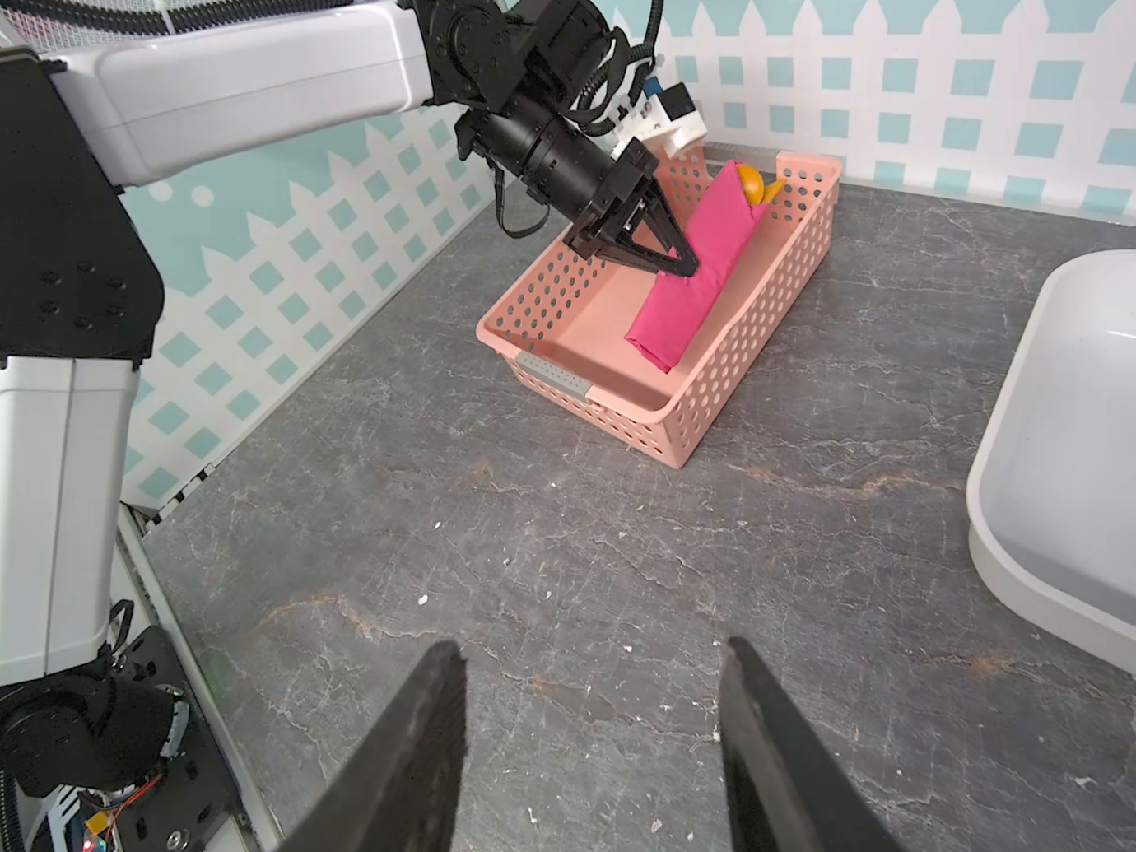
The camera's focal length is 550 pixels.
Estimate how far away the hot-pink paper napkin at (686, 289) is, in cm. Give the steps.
Physical size ≈ 16.1 cm
Edges: (647, 358), (743, 191)
Size in pixels = √((743 - 647)² + (358 - 191)²) = 193 px
Distance from the camera = focal length × physical size / size in pixels = 550 × 16.1 / 193 = 45.9 cm
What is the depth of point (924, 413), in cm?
40.8
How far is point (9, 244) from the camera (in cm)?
25.1
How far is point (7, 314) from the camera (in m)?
0.258
